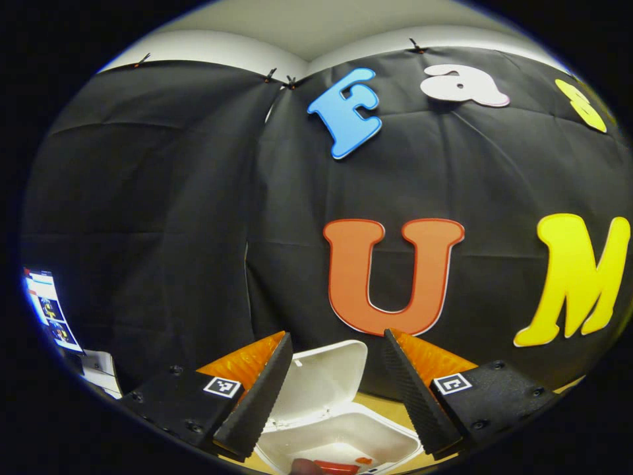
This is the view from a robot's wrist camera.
> Could you estimate how far the surface at (456, 335) is from the camera? I need it in centimetres.
30.8
> The surface at (479, 105) — depth? I need it in centimetres.
29.2
> So how far is the surface at (456, 335) from the surface at (226, 225)? I need it in centimetres.
67.1
> How far is the surface at (379, 115) from where the picture was taken? I need it in centimetres.
47.1
> i need the depth for the surface at (215, 210)
I need it in centimetres.
57.7
> what is distance of the surface at (226, 225) to the camera
I need it in centimetres.
59.7
> Order the surface at (515, 315) and the surface at (251, 288) by distance to the camera: which is closest?
surface at (515, 315)
> how far between the surface at (251, 288) and the surface at (215, 210)
I need it in centimetres.
29.4
